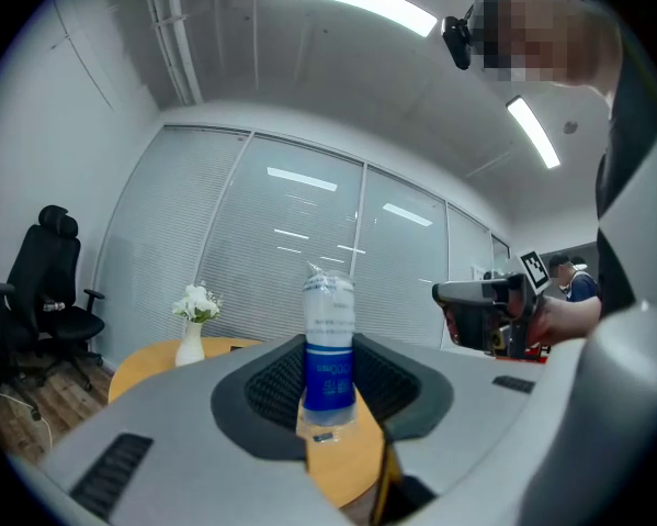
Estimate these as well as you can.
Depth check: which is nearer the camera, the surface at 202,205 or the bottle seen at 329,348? The bottle seen at 329,348 is nearer.
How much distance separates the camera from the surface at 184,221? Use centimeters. The camera is 98.1 centimetres from the surface at 184,221.
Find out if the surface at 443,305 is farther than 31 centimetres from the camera no
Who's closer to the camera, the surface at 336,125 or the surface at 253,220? That would be the surface at 253,220.
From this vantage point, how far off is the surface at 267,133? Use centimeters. About 121.9 centimetres from the camera.
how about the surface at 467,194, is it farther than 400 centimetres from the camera no
